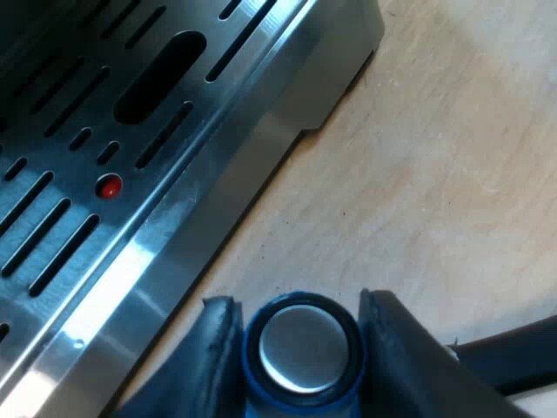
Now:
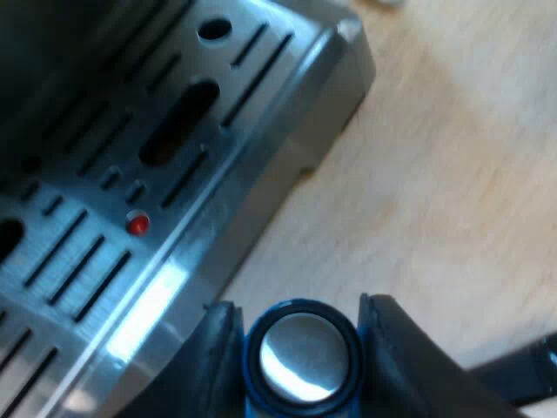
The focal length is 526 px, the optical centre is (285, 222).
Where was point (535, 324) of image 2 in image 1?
out of view
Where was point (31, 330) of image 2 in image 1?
out of view
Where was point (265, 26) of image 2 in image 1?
out of view
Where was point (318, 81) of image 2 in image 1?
out of view
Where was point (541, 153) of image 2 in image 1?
out of view
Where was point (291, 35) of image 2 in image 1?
out of view
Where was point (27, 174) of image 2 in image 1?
out of view
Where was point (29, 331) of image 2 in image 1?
out of view
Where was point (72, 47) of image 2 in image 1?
out of view
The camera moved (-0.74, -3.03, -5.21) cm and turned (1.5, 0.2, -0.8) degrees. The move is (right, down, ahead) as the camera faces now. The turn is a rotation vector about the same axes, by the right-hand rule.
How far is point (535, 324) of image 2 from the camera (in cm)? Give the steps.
Match in image 1: out of view, so can't triangulate
Depth by eye ≈ 26.0 cm
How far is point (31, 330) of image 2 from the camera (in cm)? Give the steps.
Match in image 1: out of view, so can't triangulate
Depth by eye ≈ 22.7 cm
